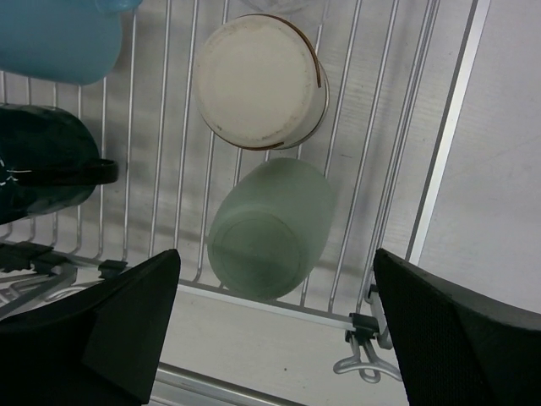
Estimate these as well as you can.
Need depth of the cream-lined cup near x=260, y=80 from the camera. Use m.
~0.167 m
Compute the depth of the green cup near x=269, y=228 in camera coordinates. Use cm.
~16.4 cm
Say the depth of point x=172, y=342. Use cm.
~37.4 cm
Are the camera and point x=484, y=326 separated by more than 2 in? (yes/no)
yes
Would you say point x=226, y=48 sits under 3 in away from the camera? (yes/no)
no
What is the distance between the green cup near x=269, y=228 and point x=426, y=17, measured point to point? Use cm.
~22.5 cm
